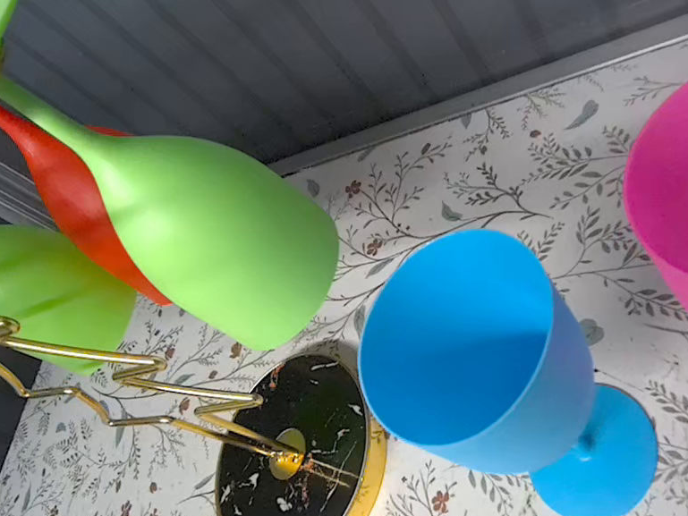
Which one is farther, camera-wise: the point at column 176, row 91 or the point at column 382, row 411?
point at column 176, row 91
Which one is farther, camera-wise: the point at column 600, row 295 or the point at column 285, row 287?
point at column 600, row 295
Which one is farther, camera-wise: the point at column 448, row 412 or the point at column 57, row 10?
point at column 57, row 10
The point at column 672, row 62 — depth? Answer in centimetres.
41.0
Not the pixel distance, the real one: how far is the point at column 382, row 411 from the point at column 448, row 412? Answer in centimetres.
4.4
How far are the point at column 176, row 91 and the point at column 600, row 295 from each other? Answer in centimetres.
47.7
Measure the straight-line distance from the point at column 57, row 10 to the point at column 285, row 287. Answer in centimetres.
43.7
